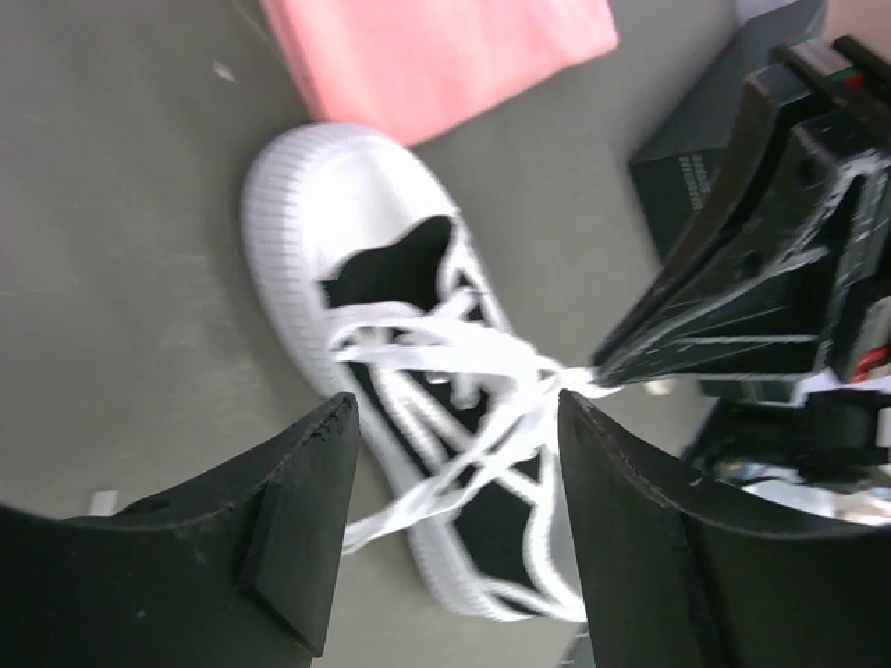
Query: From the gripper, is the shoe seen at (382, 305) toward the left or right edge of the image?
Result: left
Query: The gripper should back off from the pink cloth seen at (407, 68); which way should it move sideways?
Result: right
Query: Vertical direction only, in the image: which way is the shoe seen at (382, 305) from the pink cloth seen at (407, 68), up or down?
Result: down
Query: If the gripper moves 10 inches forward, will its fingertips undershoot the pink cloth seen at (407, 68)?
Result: No
